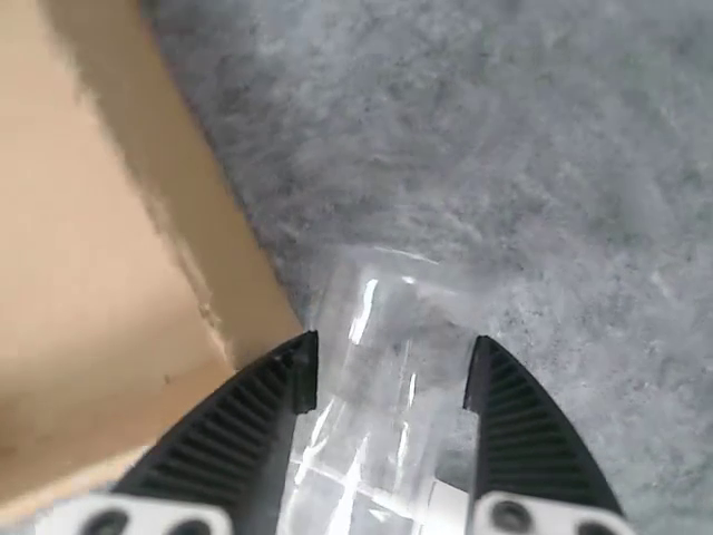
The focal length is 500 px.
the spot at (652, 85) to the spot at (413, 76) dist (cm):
5.9
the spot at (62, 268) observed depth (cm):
16.0
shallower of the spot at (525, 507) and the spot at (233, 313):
spot at (525, 507)
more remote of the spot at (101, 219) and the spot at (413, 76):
spot at (101, 219)
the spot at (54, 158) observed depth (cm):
15.2
